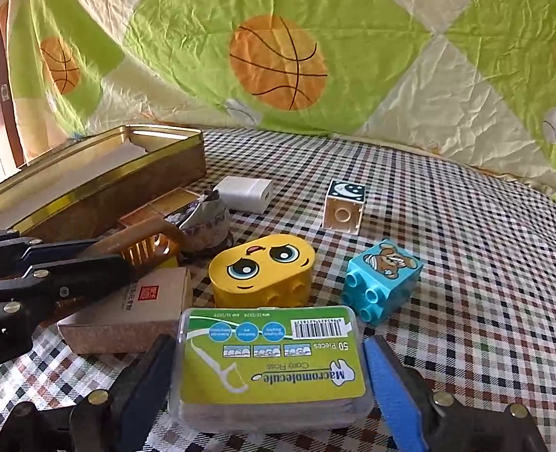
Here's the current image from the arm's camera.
**Question:** camera to the floss box @ <271, 361> longer than camera to the yellow block @ <260, 268>? Return a boolean.
**Answer:** False

**Question:** Please report how much more distance separates the camera from point <224, 38> than from point <65, 176>. [inches] Reply in plain English.
**Answer:** About 2.1in further away.

**Question:** Identify whichever of point <431, 271> and point <497, 241> lies farther from the camera. Reply in plain English.
**Answer:** Point <497, 241> is farther.

**Question:** Give me the depth of point <436, 252>. [inches] Reply in plain English.
**Answer:** 8.7in or so.

